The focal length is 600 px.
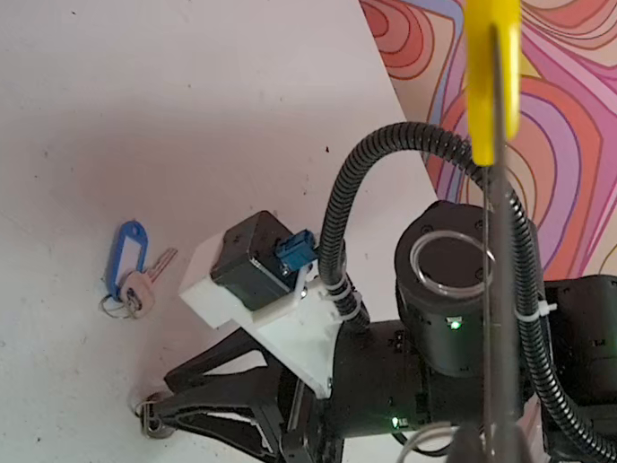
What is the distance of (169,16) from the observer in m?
0.524

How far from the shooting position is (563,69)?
2.405 ft

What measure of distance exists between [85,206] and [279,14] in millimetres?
311

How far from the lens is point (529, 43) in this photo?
0.752m

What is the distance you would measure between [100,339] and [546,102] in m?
0.593

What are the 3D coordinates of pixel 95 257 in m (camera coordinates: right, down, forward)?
(-0.118, 0.009, 0.421)

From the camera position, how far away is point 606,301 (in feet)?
1.034

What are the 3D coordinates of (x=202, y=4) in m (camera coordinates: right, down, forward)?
(-0.089, -0.190, 0.558)

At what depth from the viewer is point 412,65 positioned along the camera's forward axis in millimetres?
857

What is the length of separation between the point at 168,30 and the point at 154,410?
0.891 ft

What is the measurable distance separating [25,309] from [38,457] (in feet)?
0.226

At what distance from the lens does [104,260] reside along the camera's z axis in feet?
1.390

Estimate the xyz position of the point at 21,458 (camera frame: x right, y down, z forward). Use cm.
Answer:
(-12.8, 9.7, 36.5)

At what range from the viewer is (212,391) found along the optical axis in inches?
14.76

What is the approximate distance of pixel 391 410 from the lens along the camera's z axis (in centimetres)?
34.2

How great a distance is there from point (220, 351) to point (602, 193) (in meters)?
0.570

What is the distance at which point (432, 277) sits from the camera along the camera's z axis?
0.923ft

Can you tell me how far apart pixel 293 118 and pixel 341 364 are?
31.4 cm
